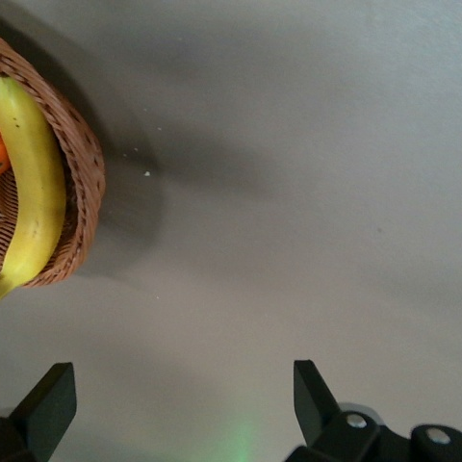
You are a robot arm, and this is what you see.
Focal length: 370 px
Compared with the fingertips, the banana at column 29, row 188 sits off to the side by 5.9 inches to the left.
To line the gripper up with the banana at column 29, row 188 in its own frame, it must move 3.1 inches up.
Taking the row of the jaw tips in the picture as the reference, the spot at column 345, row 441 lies below it.
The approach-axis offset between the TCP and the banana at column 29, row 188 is 7.1 inches.
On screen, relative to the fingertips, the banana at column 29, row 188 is higher.
